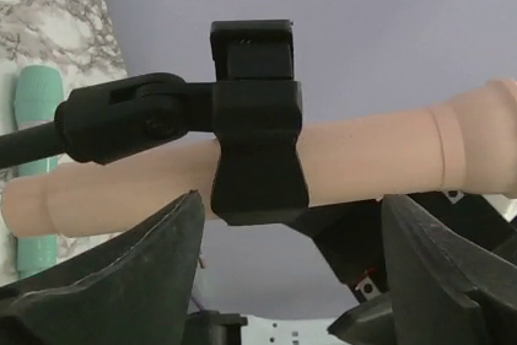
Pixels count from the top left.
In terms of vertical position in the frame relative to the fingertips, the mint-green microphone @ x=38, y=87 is further up.
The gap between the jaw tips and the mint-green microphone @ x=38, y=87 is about 426mm.
